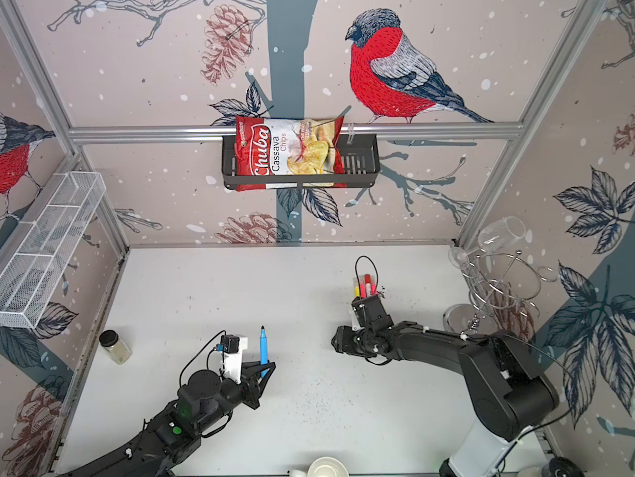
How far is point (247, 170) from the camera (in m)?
0.904
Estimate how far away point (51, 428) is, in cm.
88.9
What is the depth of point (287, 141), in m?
0.879
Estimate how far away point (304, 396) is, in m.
0.896
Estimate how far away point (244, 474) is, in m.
0.787
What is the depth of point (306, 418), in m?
0.860
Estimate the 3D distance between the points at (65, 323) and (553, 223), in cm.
125.4
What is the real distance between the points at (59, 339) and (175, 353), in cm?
29.9
